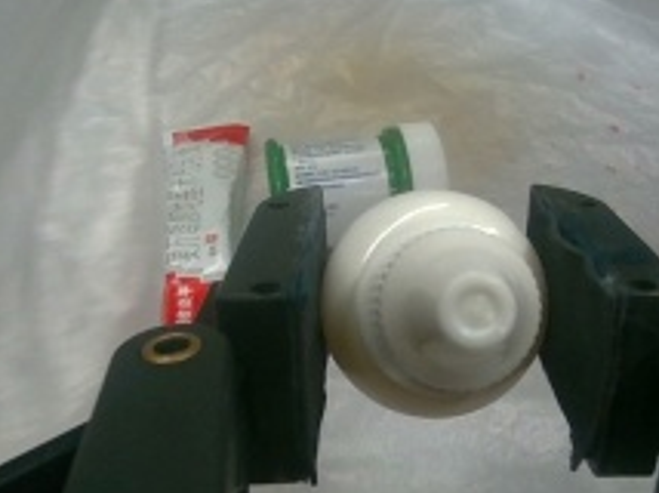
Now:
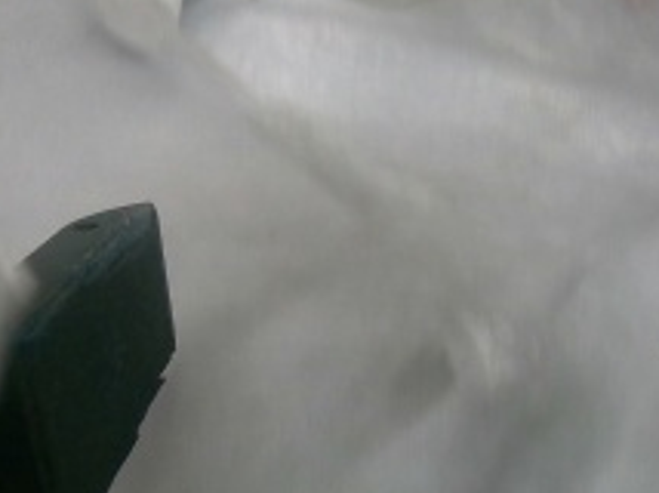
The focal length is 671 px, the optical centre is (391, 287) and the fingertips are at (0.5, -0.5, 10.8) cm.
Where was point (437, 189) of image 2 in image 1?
out of view
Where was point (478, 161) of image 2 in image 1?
[443, 470]
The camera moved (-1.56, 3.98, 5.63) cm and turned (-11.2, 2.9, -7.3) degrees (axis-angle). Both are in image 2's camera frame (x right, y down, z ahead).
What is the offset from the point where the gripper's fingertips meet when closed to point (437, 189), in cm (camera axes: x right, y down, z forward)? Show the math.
Same point in image 1: out of view, so can't triangulate
Depth by eye ≈ 12.7 cm
Right of the camera = (x - centre x) * depth / focal length = (437 - 391) * 12.7 / 671 = 0.9 cm
Down from the camera = (y - centre y) * depth / focal length = (189 - 287) * 12.7 / 671 = -1.9 cm
From the fingertips = (right, down, depth) - fingertips = (0.9, -1.9, 12.7) - (0.5, -0.5, 10.8) = (0.4, -1.4, 1.9) cm
Between the fingers? no
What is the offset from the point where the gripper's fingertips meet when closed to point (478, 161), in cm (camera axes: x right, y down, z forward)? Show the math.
Same point in image 1: (443, 470)
Lens distortion: small
Without the rotation = (443, 470) rotated by (11.2, -2.9, 7.3) degrees = (393, 337)
Disparity in y = 337 - 161 = 176 px
Pixels from centre = 337 - 287 = 50 px
Depth = (focal length * move down - pixels from centre * move ahead) / disparity = (671 * 3.98 - 50 * 5.63) / 176 = (2670.58 - 281.5) / 176 = 2389.08 / 176 = 13.6 cm
Right of the camera = (x - centre x) * depth / focal length = (478 - 391) * 13.6 / 671 = 1.8 cm
Down from the camera = (y - centre y) * depth / focal length = (161 - 287) * 13.6 / 671 = -2.6 cm
From the fingertips = (right, down, depth) - fingertips = (1.8, -2.6, 13.6) - (0.5, -0.5, 10.8) = (1.3, -2.1, 2.8) cm
Between the fingers? no
